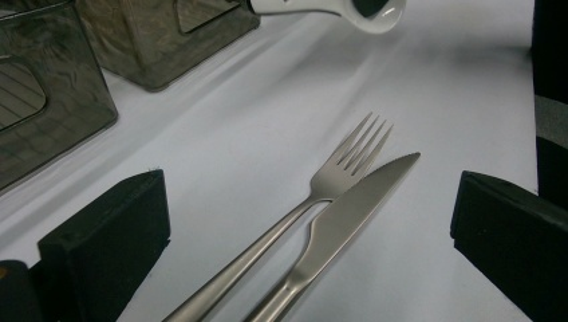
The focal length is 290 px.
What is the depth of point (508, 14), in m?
0.385
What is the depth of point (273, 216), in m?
0.158
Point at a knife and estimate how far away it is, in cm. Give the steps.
Location: (336, 224)
Opposite edges: (313, 220), (343, 246)
Apparent size = √((343 − 313)² + (246 − 220)²) = 40 px
True size ≈ 2.0 cm
Distance from the camera = focal length × true size ÷ apparent size = 290 × 2.0 ÷ 40 = 14.5 cm
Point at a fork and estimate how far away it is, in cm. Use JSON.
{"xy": [339, 173], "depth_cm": 18.0}
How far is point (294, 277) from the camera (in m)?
0.135
